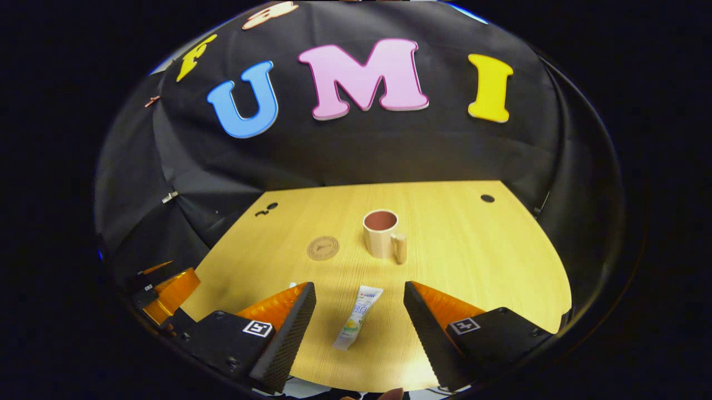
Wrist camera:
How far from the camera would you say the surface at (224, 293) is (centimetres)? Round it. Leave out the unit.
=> 33
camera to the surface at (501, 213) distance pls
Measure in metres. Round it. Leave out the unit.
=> 0.43
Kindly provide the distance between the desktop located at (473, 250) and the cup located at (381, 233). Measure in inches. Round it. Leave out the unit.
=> 9
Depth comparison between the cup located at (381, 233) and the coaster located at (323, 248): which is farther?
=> coaster
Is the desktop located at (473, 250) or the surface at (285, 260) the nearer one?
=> desktop located at (473, 250)
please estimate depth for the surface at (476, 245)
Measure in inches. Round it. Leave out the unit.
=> 14
